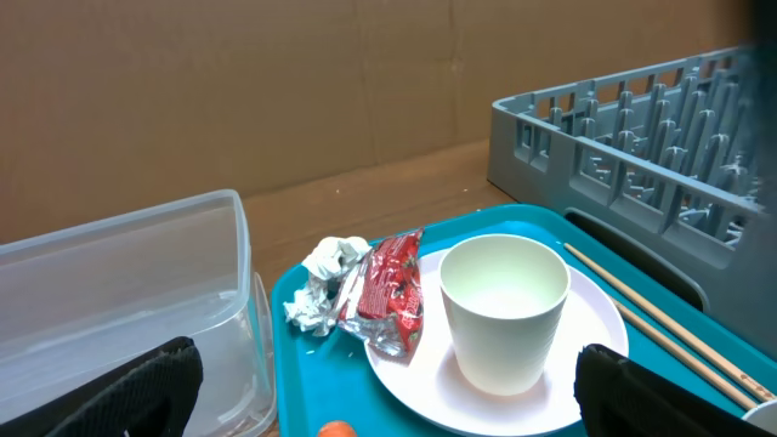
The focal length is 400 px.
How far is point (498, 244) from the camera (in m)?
0.256
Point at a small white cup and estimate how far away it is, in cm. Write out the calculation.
Location: (503, 272)
Endpoints: (470, 381), (517, 237)
Span in the image = sqrt((517 - 470)^2 + (381 - 237)^2) = 151 px
Physical span: about 9.8 cm
Distance = focal length * physical span / span in the image = 400 * 9.8 / 151 = 26.0 cm
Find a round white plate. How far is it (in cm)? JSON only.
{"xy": [421, 378], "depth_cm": 27.4}
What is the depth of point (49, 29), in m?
0.450
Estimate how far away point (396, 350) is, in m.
0.286
